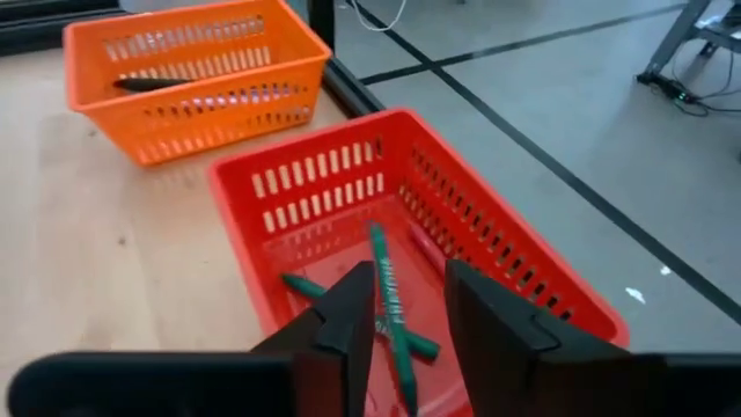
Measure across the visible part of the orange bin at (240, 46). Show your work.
Physical span ~ 14.6 cm
Edges: (69, 100), (324, 63)
Span in pixels = sqrt((324 - 69)**2 + (100 - 63)**2) = 258 px
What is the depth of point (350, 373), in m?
0.06
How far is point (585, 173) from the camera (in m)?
1.53
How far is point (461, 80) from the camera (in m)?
1.97
